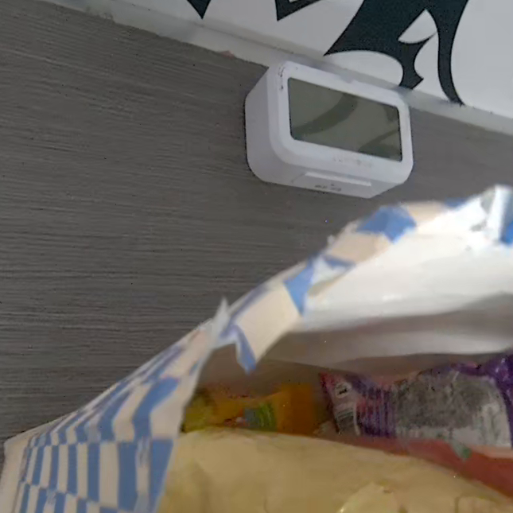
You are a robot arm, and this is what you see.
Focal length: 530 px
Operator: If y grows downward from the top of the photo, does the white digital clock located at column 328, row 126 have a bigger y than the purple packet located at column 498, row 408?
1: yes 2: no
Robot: 2
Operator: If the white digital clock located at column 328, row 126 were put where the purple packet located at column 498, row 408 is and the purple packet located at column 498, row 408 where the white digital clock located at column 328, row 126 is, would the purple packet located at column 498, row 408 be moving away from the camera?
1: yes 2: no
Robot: 1
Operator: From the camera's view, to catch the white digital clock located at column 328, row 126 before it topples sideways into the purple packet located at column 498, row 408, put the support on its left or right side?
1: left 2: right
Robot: 2
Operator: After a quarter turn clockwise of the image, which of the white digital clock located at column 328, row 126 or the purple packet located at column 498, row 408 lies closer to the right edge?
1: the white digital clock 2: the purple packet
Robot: 1
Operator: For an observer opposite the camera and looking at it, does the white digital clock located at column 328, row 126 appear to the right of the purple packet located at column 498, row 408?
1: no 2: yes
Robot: 2
